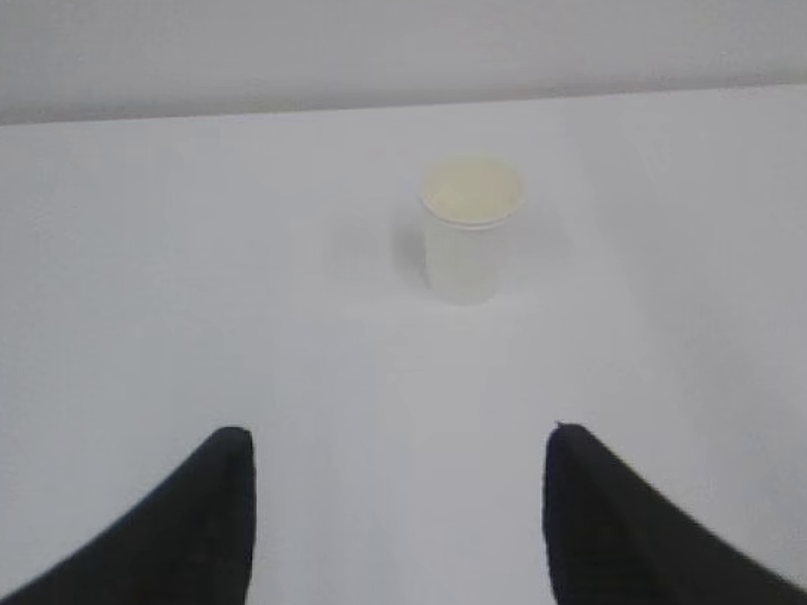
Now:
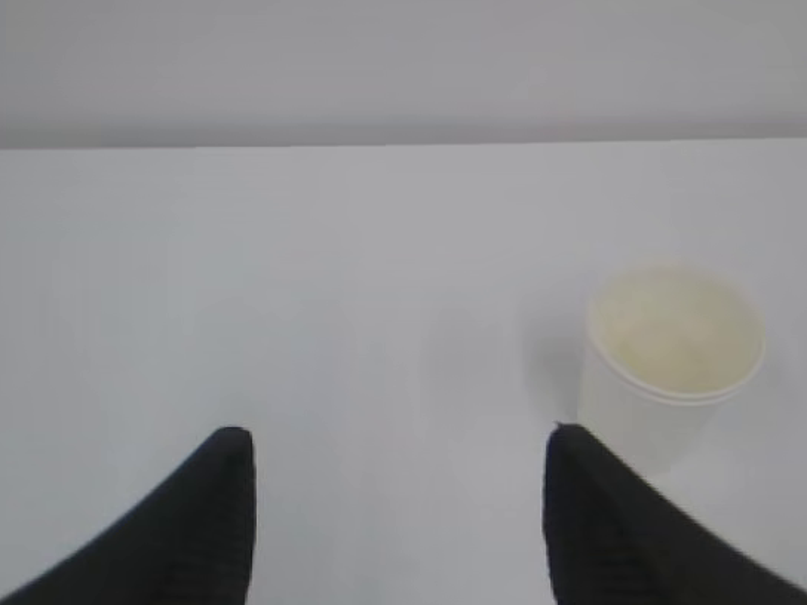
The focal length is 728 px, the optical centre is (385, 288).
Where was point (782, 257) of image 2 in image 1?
[573, 169]
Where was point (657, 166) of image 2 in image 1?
[492, 117]
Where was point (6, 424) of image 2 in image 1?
[20, 299]
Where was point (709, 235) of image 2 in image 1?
[525, 158]
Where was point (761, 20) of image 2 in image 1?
[552, 7]
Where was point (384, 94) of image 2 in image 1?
[288, 71]
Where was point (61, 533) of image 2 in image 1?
[71, 357]
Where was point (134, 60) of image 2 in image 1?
[92, 49]
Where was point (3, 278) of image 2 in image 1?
[1, 210]
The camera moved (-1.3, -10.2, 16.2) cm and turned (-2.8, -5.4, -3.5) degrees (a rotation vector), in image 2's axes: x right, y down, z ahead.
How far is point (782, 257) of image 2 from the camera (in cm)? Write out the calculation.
In image 1: (573, 169)
Lens distortion: small
Without the rotation = (573, 169) rotated by (2.8, 5.4, 3.5) degrees = (659, 142)
Disparity in x = 659 - 782 = -123 px
Pixels from centre = 659 - 385 = 274 px
Depth = (focal length * move right - pixels from centre * move ahead) / disparity = (728 * (-1.3) - 274 * 16.2) / (-123) = (-946.4 - 4438.8) / (-123) = -5385.2 / (-123) = 43.8 cm
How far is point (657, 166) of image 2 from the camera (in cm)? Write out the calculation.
In image 1: (492, 117)
Lens distortion: small
Without the rotation = (492, 117) rotated by (2.8, 5.4, 3.5) degrees = (577, 85)
Disparity in y = 85 - 166 = -81 px
Pixels from centre = 85 - 288 = -203 px
Depth = (focal length * move down - pixels from centre * move ahead) / disparity = (728 * (-10.2) - (-203) * 16.2) / (-81) = (-7425.6 - (-3288.6)) / (-81) = -4137 / (-81) = 51.1 cm
